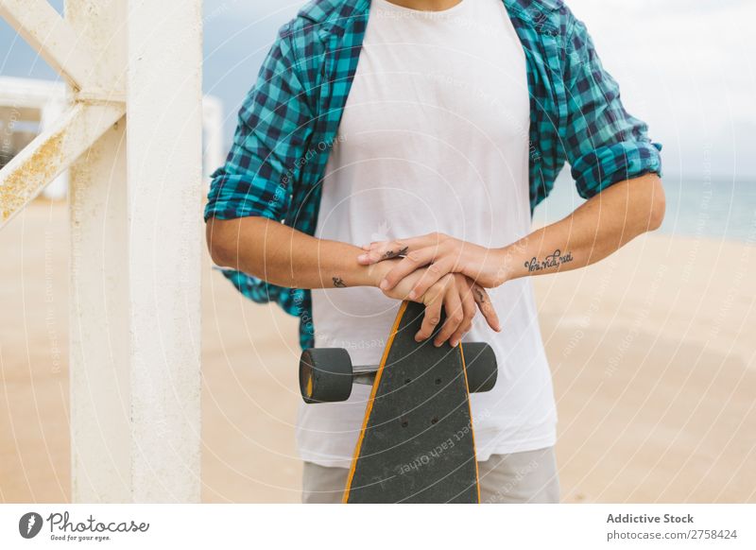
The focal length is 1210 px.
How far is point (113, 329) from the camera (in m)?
1.49
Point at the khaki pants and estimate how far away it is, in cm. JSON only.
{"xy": [492, 479], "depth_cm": 165.0}
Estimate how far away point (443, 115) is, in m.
1.59
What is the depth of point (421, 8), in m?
1.58
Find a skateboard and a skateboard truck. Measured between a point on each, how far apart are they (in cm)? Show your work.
Skateboard: pixel (407, 413), depth ≈ 146.3 cm
Skateboard truck: pixel (341, 372), depth ≈ 142.3 cm
Offset in the image plane ≈ 9.5 cm
Depth offset = 146.3 - 142.3 = 4.0 cm
Distance = √(offset in the image plane² + depth offset²) = √(9.5² + 4.0²) = 10.3 cm
